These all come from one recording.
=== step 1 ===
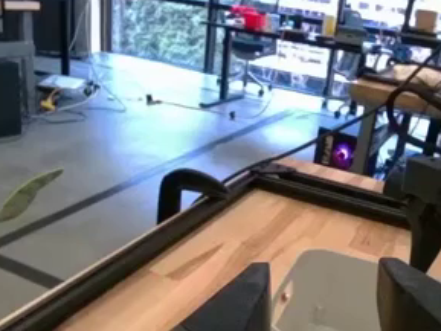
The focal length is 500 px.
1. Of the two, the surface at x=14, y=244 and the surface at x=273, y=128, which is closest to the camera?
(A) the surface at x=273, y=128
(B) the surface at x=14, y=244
(B) the surface at x=14, y=244
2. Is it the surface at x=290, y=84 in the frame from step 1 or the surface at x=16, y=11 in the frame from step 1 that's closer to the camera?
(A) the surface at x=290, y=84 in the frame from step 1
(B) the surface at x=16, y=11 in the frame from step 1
(B) the surface at x=16, y=11 in the frame from step 1
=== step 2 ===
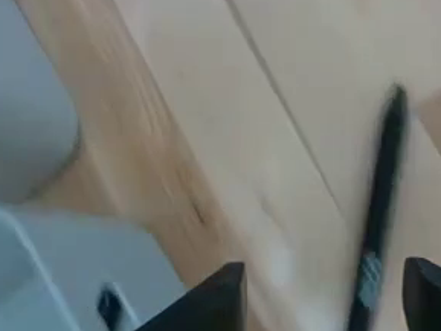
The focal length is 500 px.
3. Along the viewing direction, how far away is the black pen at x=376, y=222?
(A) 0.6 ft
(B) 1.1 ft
(A) 0.6 ft
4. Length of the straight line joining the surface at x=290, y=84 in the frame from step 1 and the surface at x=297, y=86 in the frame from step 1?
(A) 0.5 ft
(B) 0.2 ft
(B) 0.2 ft
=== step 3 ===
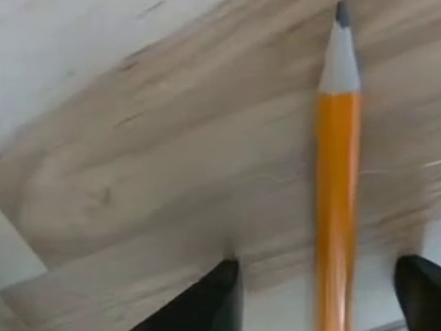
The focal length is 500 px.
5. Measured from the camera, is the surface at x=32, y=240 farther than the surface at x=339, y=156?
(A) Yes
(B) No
(A) Yes
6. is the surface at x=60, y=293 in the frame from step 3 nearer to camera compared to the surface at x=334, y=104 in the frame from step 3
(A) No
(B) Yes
(A) No
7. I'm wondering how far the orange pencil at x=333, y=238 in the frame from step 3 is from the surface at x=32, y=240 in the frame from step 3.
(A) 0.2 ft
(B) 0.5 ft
(A) 0.2 ft
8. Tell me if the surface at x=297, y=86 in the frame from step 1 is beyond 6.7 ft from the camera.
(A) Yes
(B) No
(A) Yes
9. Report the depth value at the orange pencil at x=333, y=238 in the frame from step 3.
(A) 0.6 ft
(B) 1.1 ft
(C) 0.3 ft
(C) 0.3 ft
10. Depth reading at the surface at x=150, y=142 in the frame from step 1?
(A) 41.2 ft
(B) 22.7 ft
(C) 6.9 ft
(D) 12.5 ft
(D) 12.5 ft
